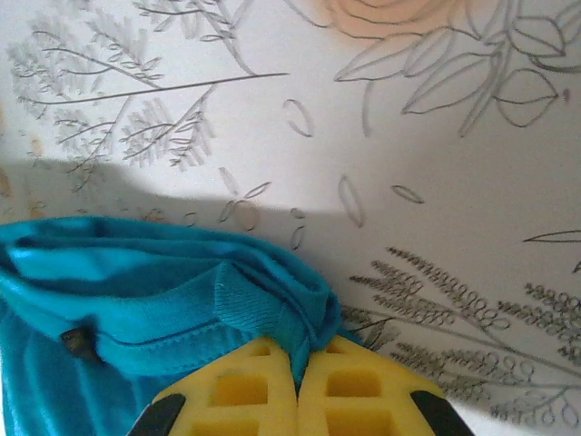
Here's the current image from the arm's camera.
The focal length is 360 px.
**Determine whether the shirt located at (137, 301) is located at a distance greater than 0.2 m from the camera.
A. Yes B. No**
B

